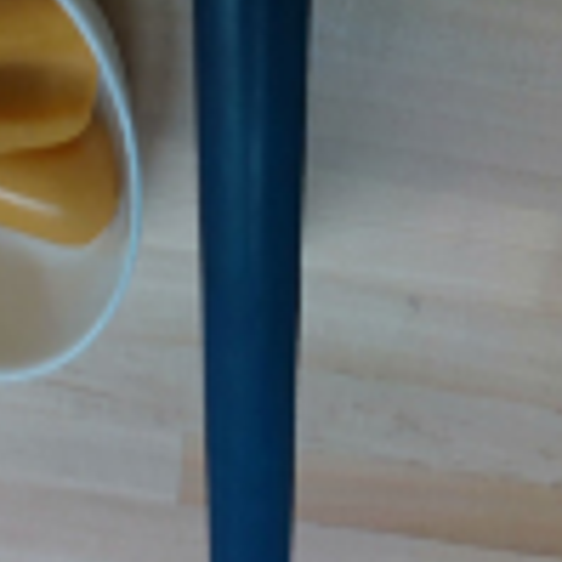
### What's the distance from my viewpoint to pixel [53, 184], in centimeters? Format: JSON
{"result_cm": 24.3}

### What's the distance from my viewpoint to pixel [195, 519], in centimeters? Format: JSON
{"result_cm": 34.6}

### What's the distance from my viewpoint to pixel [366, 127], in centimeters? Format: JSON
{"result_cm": 26.4}

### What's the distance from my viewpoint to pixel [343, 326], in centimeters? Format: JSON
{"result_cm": 30.1}

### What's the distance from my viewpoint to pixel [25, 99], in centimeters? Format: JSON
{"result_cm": 23.4}

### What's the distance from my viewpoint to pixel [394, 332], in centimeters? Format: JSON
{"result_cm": 30.3}

